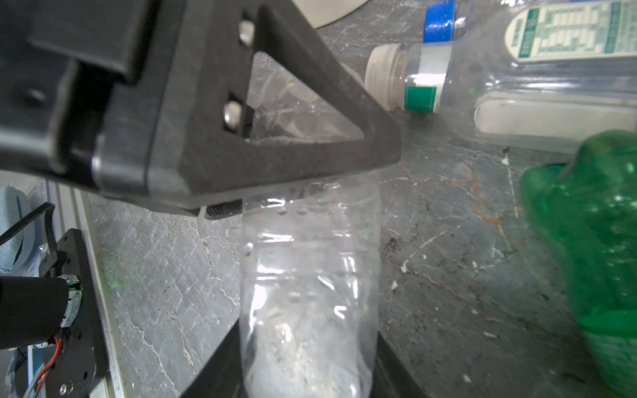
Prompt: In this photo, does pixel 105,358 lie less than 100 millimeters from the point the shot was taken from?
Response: No

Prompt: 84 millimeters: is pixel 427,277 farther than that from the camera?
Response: Yes

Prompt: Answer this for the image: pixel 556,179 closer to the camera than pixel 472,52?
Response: Yes

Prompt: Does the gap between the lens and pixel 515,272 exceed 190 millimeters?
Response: No

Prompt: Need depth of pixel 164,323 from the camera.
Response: 209 millimeters

